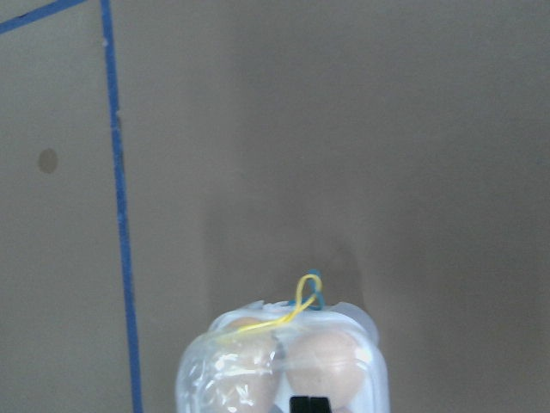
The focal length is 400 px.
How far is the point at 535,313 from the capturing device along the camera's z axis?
8.61 inches

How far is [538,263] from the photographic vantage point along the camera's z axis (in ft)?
0.71

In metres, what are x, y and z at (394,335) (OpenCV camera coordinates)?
(0.073, 0.080, 0.245)

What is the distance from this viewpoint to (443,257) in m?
0.23

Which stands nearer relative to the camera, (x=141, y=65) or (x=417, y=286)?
(x=417, y=286)

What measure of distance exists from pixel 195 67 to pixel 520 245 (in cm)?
24.2

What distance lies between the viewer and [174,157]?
0.30 m

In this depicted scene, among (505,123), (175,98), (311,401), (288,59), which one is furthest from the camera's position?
(175,98)

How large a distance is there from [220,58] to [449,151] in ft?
0.55

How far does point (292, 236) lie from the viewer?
0.878ft

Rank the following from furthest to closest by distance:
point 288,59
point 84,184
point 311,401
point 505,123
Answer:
point 84,184, point 288,59, point 505,123, point 311,401

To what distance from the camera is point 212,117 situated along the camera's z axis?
0.29 meters

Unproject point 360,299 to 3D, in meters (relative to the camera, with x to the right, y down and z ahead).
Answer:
(0.053, 0.060, 0.252)

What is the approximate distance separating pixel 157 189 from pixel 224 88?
93mm

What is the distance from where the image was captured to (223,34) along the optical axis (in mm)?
284

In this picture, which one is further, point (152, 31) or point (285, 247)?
point (152, 31)

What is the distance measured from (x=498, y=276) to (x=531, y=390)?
0.212ft

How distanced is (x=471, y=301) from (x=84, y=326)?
297 millimetres

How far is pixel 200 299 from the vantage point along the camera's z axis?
11.58 inches

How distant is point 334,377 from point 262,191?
0.13 m

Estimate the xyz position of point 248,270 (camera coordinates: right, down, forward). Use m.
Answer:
(-0.019, 0.046, 0.280)

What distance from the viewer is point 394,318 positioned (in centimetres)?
24.5

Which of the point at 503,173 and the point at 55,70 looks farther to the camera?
the point at 55,70
